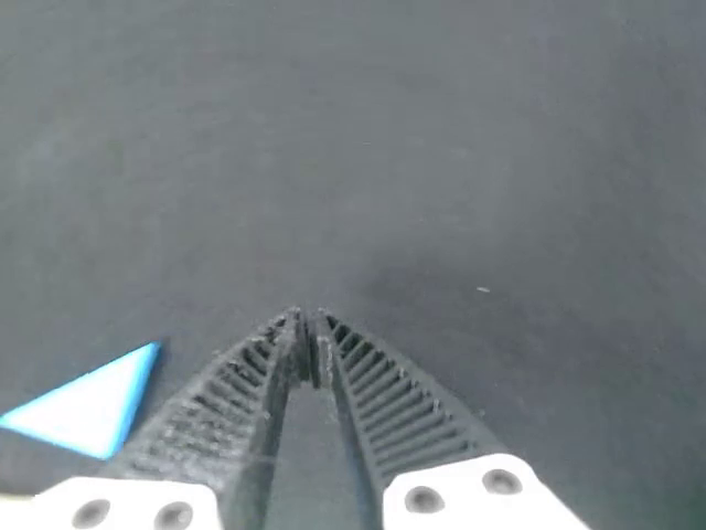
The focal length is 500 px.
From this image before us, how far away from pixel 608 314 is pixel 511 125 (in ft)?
0.213

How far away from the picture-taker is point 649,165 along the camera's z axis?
155mm

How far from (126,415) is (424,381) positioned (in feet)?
0.326

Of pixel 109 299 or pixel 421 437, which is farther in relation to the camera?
pixel 109 299

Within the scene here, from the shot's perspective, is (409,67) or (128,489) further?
(409,67)

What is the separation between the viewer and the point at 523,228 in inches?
6.11

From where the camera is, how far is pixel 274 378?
10.3 cm

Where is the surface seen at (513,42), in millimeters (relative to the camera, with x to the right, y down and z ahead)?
(53, -68, 160)

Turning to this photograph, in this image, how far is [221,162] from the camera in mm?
161

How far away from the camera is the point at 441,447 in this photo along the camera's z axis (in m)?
0.085

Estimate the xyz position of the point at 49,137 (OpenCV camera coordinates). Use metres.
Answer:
(-0.097, -0.039, 0.165)

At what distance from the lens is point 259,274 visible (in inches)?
6.20

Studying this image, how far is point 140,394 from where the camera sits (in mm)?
155

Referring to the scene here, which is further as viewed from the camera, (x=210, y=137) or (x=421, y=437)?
(x=210, y=137)

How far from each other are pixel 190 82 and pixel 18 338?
0.098 meters

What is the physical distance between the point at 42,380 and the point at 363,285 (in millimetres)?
105

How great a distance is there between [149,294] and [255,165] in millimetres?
53

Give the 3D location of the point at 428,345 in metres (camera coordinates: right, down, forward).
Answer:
(0.025, 0.027, 0.153)

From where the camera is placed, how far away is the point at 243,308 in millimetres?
157

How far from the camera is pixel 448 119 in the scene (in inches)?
6.27
